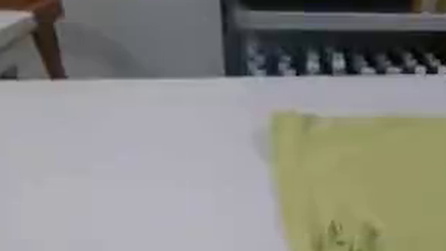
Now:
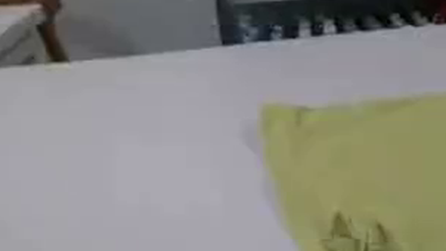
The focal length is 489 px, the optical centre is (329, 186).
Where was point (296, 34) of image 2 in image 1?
[303, 65]
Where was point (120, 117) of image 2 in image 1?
[80, 155]
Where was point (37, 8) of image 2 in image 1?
[29, 16]
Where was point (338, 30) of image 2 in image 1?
[347, 64]
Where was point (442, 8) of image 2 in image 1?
out of view
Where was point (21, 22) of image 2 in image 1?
[6, 30]
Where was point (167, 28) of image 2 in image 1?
[172, 47]
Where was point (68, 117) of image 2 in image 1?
[18, 149]
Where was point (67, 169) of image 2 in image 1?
out of view
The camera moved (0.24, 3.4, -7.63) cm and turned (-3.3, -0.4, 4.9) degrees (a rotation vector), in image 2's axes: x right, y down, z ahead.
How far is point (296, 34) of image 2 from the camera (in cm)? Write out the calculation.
In image 1: (303, 65)
Lens distortion: small
With the camera's turn undone = (303, 65) rotated by (3.3, 0.4, -4.9) degrees = (294, 37)
Parallax in y = 37 − 34 = 3 px, too small to triangulate
Depth by eye ≈ 135.8 cm
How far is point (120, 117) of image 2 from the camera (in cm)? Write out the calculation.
In image 1: (80, 155)
Lens distortion: small
With the camera's turn undone = (80, 155) rotated by (3.3, 0.4, -4.9) degrees = (80, 148)
Parallax in x = 80 − 120 = -40 px
Pixels from centre = 80 − 329 = -249 px
Depth = (focal length × move right − pixels from centre × move ahead) ÷ parallax = (489 × 0.24 − (-249) × (-7.63)) ÷ (-40) = (117.36 − 1899.87) ÷ (-40) = -1782.51 ÷ (-40) = 44.6 cm
